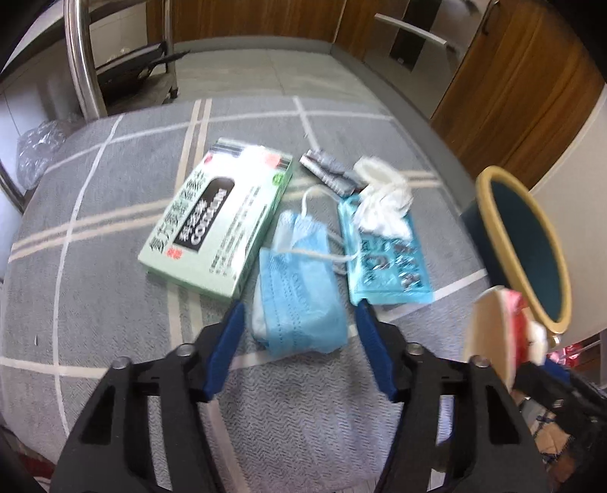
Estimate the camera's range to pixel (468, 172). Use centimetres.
50.9 cm, roughly.

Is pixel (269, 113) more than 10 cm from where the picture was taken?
Yep.

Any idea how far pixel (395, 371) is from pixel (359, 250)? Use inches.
Roughly 3.8 in in a straight line.

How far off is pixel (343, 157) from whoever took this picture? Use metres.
Estimated at 0.218 m.

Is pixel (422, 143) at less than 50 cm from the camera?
Nope.

